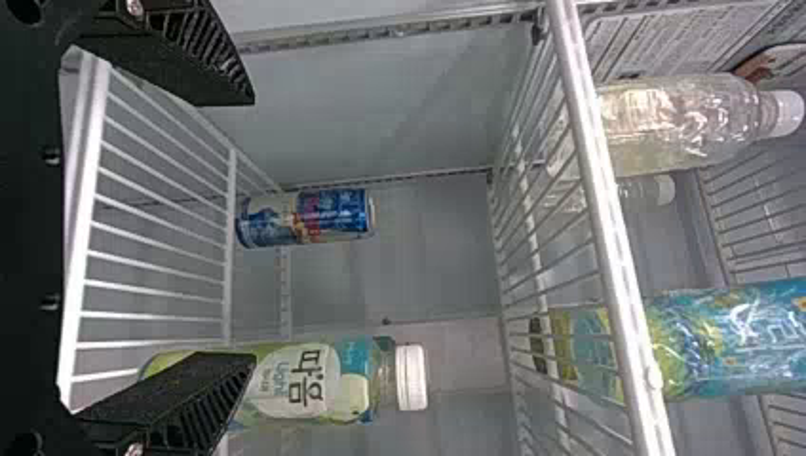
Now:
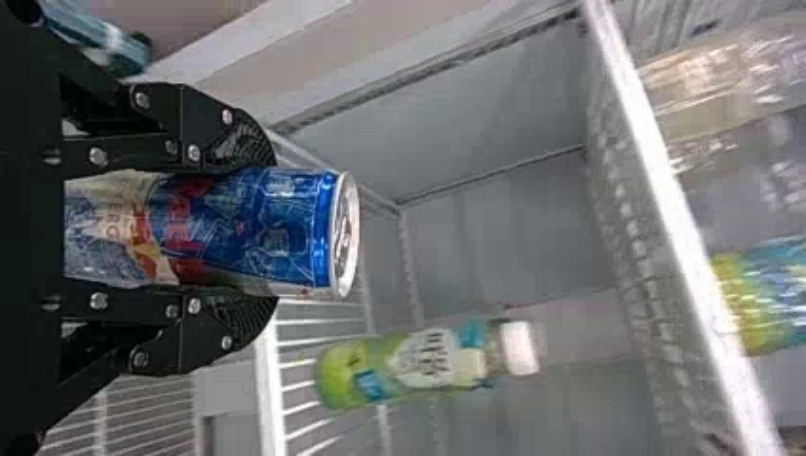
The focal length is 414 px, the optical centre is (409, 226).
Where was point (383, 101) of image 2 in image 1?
[296, 56]
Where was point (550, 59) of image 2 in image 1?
[491, 63]
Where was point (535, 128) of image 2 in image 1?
[452, 138]
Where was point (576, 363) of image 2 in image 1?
[449, 391]
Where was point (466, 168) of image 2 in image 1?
[371, 166]
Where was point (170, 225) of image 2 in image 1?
out of view
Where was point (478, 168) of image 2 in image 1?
[383, 168]
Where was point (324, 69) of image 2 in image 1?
out of view
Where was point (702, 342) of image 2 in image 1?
[628, 396]
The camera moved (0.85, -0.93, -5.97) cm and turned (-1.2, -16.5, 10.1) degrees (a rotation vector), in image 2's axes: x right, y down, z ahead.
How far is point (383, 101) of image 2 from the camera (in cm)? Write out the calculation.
In image 1: (296, 56)
Lens distortion: small
Corrected for the turn = (296, 56) rotated by (1.2, 16.5, -10.1) degrees = (389, 65)
Parallax in y = 65 - 101 = -36 px
Pixels from centre = 65 - 226 = -161 px
Depth = (focal length * move down - pixels from centre * move ahead) / parallax = (414 * (-0.93) - (-161) * (-5.97)) / (-36) = (-385.02 - 961.17) / (-36) = -1346.19 / (-36) = 37.4 cm
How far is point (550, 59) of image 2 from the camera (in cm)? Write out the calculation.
In image 1: (491, 63)
Lens distortion: small
Corrected for the turn = (491, 63) rotated by (1.2, 16.5, -10.1) degrees = (591, 12)
Parallax in y = 12 - 59 = -47 px
Pixels from centre = 12 - 226 = -214 px
Depth = (focal length * move down - pixels from centre * move ahead) / parallax = (414 * (-0.93) - (-214) * (-5.97)) / (-47) = (-385.02 - 1277.58) / (-47) = -1662.6 / (-47) = 35.4 cm
